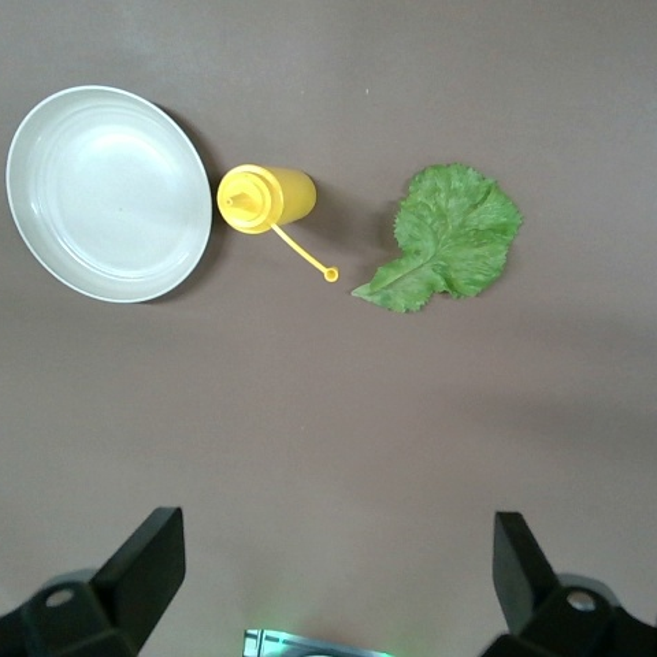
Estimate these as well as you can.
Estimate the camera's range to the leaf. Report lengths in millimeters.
About 493 millimetres
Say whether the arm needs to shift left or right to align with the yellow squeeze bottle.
Left
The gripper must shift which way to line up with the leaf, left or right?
Right
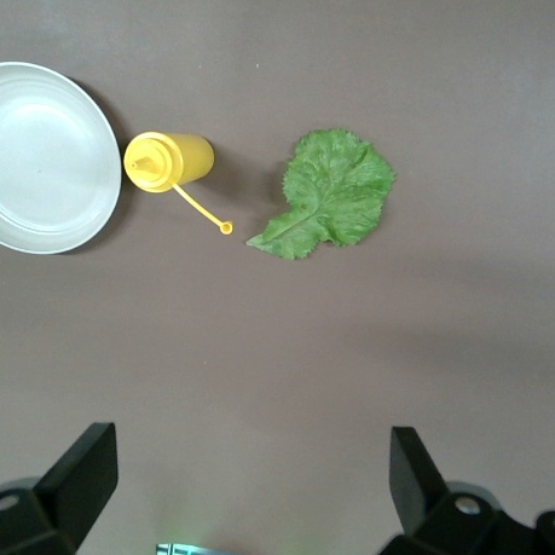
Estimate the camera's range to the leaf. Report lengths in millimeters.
About 496 millimetres
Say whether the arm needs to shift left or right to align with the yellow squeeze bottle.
Left
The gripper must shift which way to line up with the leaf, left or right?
Right
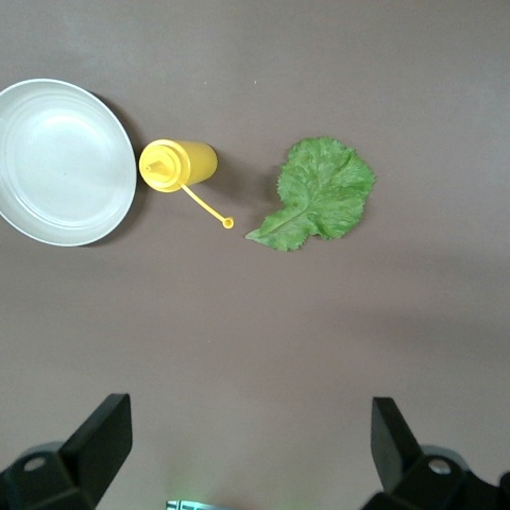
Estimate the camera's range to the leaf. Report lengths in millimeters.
About 499 millimetres
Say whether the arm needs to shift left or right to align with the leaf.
Right
